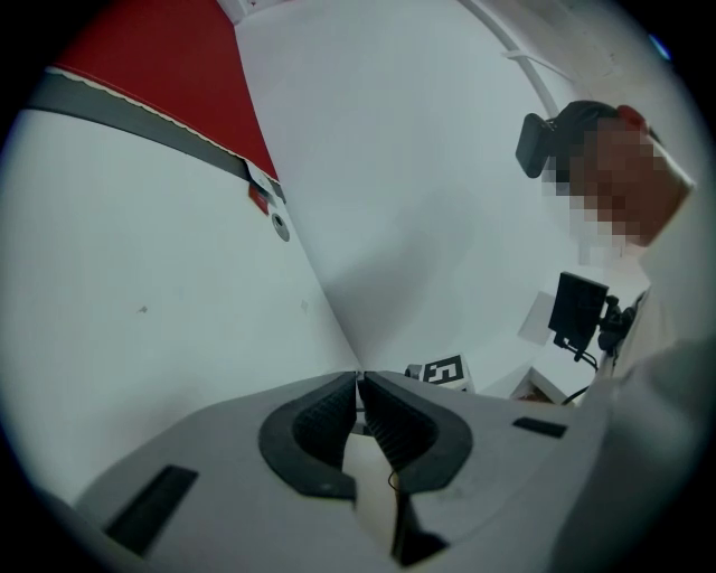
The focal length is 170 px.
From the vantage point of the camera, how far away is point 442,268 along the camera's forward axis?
0.519 m

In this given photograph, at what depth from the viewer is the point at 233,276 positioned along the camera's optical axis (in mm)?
161

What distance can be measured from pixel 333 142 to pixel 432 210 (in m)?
0.369

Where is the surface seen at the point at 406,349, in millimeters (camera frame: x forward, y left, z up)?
(569, -162, -225)

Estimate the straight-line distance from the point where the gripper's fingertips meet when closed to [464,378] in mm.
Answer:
117

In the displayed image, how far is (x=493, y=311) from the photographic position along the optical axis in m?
0.573

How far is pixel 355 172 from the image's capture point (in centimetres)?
44.2

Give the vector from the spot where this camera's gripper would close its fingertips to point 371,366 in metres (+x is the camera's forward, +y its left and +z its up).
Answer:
(0.463, -0.031, -0.235)

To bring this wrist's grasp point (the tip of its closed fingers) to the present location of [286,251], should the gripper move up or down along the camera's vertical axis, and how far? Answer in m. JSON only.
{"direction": "up", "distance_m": 0.128}

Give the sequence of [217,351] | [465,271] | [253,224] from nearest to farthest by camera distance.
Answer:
[217,351], [253,224], [465,271]

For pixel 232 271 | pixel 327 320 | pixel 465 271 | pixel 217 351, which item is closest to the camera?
pixel 217 351

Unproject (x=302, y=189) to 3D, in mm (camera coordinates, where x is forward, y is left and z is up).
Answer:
(444, 173, 287)

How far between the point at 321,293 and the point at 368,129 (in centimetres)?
52.8

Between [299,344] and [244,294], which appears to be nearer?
[244,294]

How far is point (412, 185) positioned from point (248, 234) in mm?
466

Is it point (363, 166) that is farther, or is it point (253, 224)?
point (363, 166)

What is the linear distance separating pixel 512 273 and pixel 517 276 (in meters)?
0.036

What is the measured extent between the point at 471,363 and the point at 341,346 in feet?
1.888

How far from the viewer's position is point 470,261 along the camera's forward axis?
0.523m

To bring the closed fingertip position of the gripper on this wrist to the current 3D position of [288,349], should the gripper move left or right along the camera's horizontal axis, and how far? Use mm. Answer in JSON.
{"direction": "left", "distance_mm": 107}

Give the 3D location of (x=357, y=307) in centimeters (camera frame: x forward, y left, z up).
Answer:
(52.6, 1.2, -6.5)

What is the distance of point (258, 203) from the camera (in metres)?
0.266

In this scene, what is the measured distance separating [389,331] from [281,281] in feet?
1.307

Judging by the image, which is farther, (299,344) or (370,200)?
(370,200)

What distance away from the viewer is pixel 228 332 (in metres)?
0.129

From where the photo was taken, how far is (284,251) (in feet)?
1.061

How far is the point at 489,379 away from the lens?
0.646 meters
